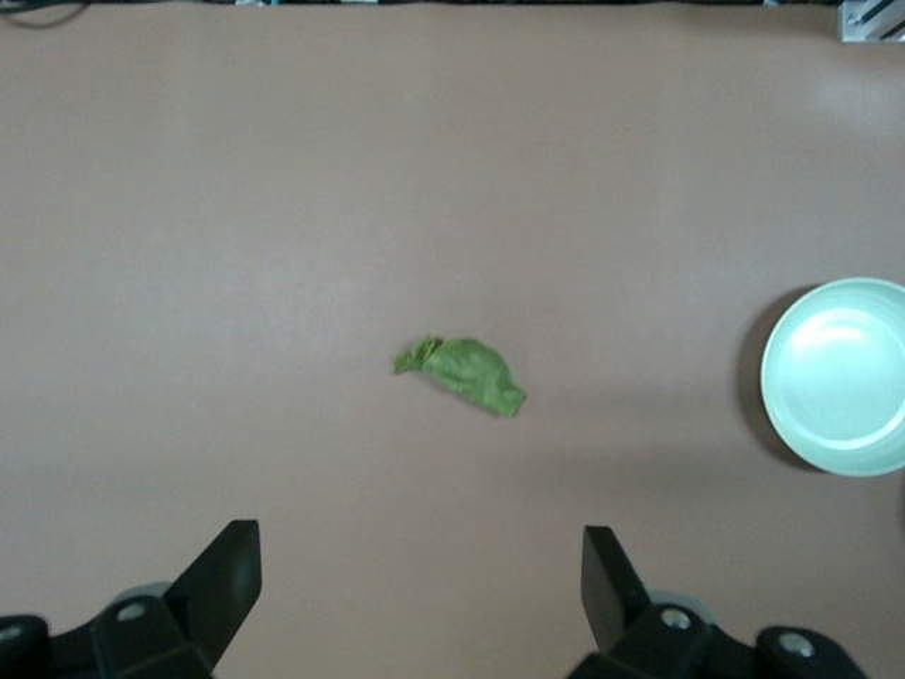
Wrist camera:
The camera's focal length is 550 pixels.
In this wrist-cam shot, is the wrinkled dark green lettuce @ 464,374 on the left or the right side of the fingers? The answer is right.
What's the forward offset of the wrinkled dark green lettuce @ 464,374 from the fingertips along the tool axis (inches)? The wrinkled dark green lettuce @ 464,374 is 15.4 in ahead.
